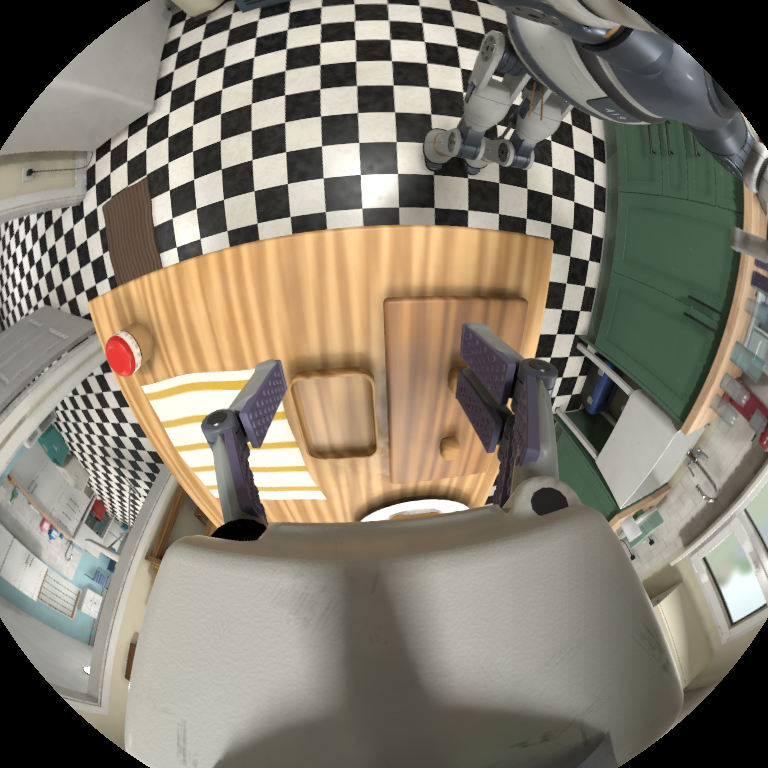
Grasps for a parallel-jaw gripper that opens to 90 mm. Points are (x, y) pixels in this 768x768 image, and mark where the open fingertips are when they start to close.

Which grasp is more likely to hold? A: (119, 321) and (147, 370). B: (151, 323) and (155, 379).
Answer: A

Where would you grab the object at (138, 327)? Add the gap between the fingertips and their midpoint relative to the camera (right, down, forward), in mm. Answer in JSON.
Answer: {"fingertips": [[117, 324], [144, 372]], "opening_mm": 82, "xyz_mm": [-352, -49, 257]}

